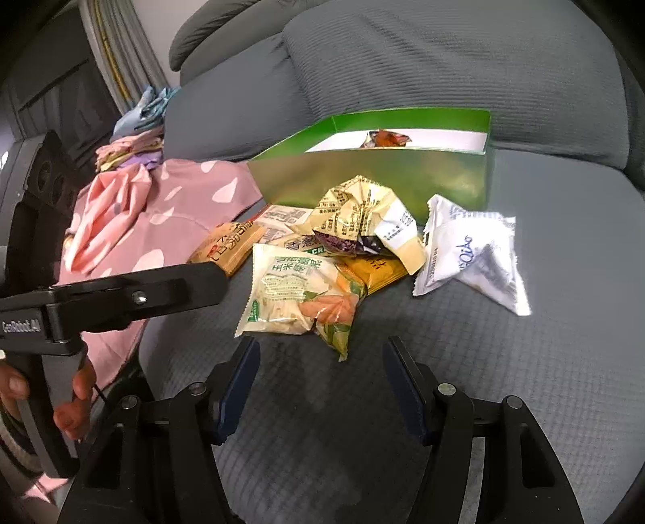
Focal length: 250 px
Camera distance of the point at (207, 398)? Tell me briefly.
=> About 6.9 cm from the camera.
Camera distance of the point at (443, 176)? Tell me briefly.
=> About 15.3 cm from the camera.
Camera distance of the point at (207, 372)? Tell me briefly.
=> About 16.5 cm from the camera.
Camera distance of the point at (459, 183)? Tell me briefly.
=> About 14.8 cm from the camera.
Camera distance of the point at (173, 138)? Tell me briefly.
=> About 65.1 cm from the camera.
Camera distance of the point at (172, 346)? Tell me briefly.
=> About 19.8 cm from the camera.
